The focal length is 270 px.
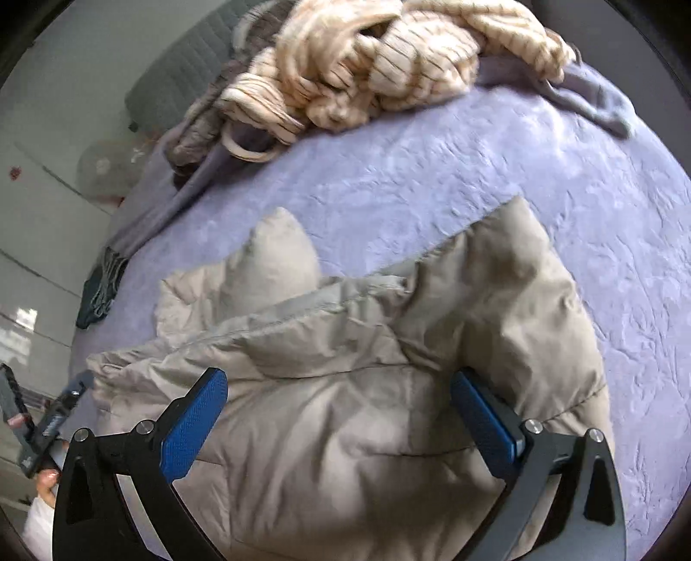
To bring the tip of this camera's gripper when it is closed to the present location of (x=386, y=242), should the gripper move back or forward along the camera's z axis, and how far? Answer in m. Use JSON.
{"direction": "forward", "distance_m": 0.089}

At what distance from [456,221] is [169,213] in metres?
0.556

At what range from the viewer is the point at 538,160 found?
0.562ft

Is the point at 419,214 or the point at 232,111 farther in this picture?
the point at 232,111

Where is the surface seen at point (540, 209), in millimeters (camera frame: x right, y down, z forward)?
(162, -68, 160)

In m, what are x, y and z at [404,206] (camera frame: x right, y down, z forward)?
(0.059, -0.078, 0.224)

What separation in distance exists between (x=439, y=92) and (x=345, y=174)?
0.168 meters

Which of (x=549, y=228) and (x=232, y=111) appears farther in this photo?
(x=232, y=111)

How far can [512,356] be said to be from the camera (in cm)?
8.6

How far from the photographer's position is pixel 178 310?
248 mm

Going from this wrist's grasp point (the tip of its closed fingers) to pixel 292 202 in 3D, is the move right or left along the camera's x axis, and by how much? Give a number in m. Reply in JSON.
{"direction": "left", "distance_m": 0.060}

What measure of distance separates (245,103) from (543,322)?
371 mm

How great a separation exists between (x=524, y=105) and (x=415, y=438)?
0.367 metres

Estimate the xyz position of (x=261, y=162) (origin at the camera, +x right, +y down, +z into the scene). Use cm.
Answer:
(-12.4, -21.0, 37.4)

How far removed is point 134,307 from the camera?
0.429 m

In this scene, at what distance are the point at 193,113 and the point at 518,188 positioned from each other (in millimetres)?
481

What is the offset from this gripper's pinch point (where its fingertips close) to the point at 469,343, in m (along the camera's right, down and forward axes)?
(0.059, -0.014, -0.019)

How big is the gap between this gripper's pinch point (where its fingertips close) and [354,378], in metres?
0.034

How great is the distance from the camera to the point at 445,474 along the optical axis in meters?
0.108

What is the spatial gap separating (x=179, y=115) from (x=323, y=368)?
1608 millimetres

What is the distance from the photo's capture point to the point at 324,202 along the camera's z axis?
0.913 ft

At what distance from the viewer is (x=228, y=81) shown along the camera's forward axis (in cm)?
28.2

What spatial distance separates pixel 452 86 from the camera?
0.233m

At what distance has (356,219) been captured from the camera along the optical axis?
24.3cm

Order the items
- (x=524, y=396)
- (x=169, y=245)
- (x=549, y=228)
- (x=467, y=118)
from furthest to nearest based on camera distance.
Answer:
(x=169, y=245) → (x=467, y=118) → (x=549, y=228) → (x=524, y=396)

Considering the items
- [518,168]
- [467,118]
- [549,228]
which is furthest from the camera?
[467,118]

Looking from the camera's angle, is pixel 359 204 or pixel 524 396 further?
pixel 359 204
